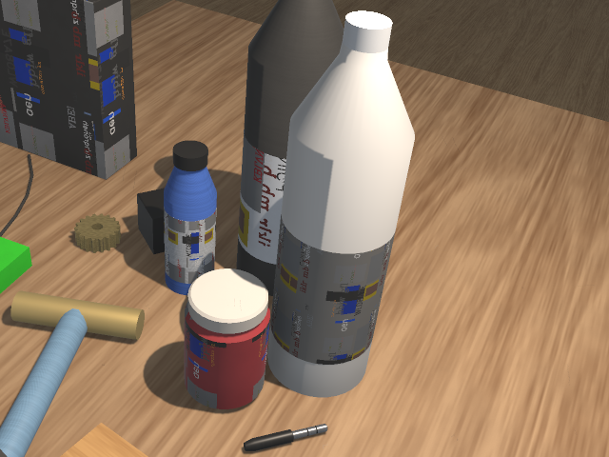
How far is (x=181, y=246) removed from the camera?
2.230ft

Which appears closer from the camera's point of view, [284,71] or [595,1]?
[284,71]

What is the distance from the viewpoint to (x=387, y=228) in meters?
0.54

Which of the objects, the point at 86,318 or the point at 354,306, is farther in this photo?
the point at 86,318

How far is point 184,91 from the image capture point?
1.04m

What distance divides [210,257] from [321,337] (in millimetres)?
162

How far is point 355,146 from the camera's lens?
49.1cm

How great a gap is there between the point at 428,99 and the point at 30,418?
736mm

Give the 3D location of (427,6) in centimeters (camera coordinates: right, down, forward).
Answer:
(52.4, -94.6, 320.9)

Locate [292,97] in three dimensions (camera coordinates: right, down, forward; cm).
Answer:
(-0.9, -10.4, 59.9)

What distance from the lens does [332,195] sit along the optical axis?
510 millimetres

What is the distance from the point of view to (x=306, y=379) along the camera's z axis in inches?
24.41

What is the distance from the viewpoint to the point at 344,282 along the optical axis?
555 mm

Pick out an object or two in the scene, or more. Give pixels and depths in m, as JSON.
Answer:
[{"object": "jar", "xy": [225, 338], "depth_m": 0.559}, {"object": "bottle", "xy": [188, 217], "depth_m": 0.660}]

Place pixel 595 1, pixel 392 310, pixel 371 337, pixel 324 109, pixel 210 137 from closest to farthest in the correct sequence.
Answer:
pixel 324 109 < pixel 371 337 < pixel 392 310 < pixel 210 137 < pixel 595 1

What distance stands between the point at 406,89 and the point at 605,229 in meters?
0.37

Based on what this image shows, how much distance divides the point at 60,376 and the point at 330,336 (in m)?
0.22

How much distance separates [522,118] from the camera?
1076 millimetres
